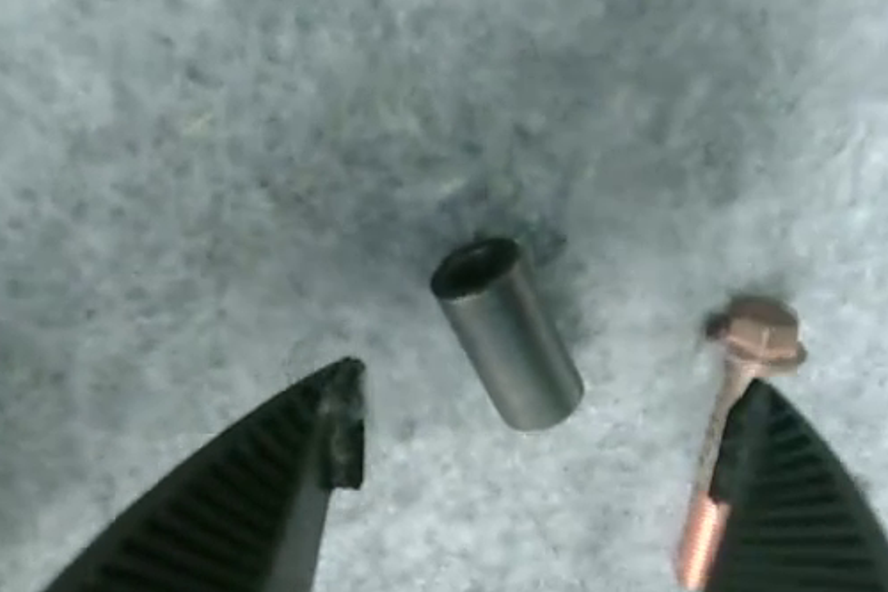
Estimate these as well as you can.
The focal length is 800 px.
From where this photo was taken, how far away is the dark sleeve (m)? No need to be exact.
0.15
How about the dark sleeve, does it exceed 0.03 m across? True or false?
false
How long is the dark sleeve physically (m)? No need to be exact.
0.04
